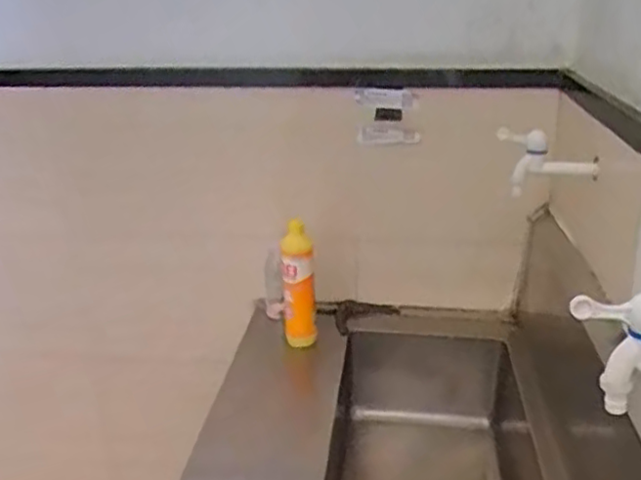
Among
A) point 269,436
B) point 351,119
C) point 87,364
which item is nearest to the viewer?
point 269,436

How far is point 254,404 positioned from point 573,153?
667mm

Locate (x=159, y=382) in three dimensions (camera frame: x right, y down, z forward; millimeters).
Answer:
(-402, 358, 1670)

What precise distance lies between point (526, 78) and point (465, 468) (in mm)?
707

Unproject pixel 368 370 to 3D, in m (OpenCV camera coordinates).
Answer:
(0.098, 0.265, 1.357)

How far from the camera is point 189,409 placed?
68.18 inches

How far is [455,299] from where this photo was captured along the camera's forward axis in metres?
1.32

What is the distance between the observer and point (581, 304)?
19.40 inches

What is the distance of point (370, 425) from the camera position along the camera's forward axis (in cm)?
134.8

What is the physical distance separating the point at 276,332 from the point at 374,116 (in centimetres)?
44.3

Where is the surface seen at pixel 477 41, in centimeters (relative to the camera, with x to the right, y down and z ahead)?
(25.2, -31.9, 107.3)

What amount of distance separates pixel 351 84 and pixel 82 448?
3.910ft

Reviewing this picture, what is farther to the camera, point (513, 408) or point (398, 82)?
point (513, 408)

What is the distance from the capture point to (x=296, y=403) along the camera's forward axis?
1130mm

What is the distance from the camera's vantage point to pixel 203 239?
147.4 cm

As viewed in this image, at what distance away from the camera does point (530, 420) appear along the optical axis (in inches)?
46.91

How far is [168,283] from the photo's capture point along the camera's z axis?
151.1 cm

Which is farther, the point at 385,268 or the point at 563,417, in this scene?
the point at 385,268

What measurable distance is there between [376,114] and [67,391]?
1.05 metres

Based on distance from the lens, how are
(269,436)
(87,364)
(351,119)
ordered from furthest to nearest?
(87,364)
(351,119)
(269,436)

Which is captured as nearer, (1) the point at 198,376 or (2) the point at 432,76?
(2) the point at 432,76

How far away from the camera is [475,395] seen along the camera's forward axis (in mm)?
1302

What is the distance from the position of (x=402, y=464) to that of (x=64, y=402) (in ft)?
2.88
